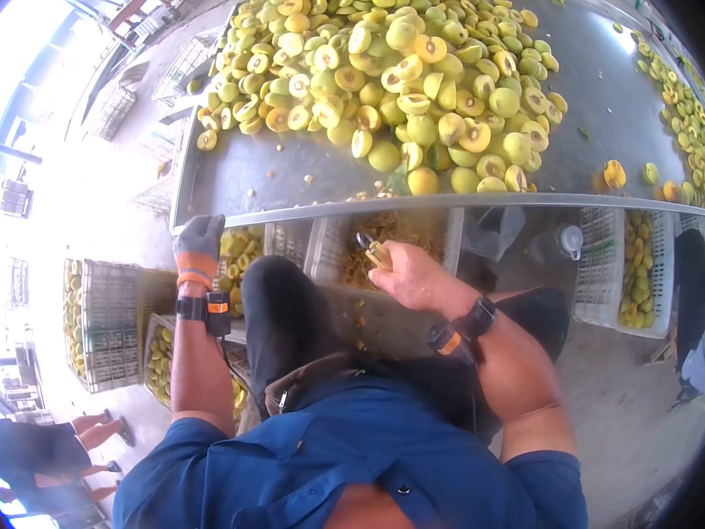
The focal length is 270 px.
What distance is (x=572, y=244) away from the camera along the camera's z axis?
0.570 m

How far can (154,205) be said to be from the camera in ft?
3.501

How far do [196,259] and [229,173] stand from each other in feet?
1.066

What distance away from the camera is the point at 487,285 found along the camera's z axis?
0.728 meters

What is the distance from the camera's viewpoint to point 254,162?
590mm

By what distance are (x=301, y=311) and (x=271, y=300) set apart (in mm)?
60

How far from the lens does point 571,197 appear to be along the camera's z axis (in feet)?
1.317

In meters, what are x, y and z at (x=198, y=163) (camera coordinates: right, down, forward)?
(-0.421, -0.280, 0.629)

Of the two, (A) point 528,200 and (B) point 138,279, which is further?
(B) point 138,279

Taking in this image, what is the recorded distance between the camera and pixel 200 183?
0.624 metres

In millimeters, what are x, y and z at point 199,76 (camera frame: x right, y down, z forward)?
(-542, -688, 695)

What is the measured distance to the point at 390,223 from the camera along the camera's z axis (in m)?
0.907

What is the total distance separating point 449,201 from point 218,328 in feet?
1.393

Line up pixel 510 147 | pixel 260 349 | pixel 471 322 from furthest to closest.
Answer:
pixel 260 349 → pixel 510 147 → pixel 471 322

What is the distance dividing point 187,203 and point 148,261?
0.834 m

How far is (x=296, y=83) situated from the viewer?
0.511 m

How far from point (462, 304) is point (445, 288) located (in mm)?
30

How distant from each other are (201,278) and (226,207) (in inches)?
11.01

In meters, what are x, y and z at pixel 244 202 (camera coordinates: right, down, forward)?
(-0.248, -0.144, 0.583)

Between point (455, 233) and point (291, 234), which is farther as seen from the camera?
point (291, 234)

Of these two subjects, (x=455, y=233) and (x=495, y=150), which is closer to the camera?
(x=495, y=150)

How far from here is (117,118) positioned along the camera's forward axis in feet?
5.039

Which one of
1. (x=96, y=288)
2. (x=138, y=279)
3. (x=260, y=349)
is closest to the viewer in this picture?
(x=260, y=349)
